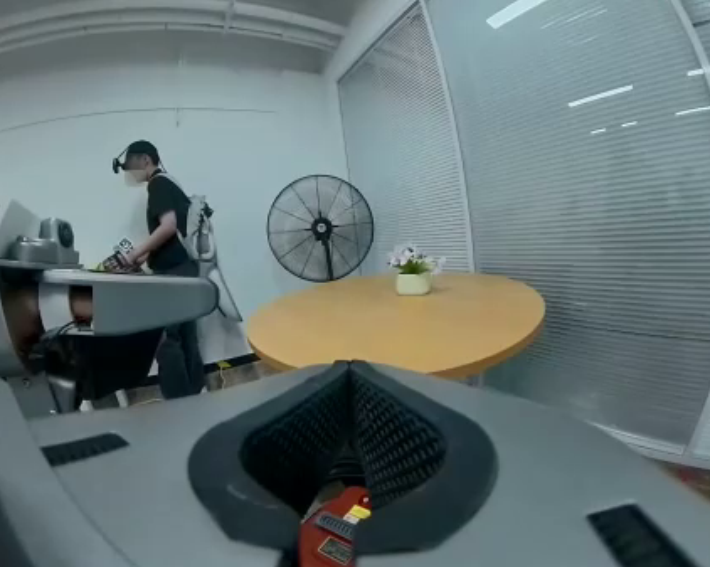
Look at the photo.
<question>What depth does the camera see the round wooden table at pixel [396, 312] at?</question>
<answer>It's roughly 0.761 m from the lens.</answer>
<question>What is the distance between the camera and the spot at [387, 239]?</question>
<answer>The spot at [387, 239] sits about 1.737 m away.</answer>
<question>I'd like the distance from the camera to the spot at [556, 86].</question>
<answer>It's roughly 0.638 m from the lens.</answer>
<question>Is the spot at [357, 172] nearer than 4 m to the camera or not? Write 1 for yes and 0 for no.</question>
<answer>1</answer>
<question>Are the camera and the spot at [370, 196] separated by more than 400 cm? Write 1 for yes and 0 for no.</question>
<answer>0</answer>
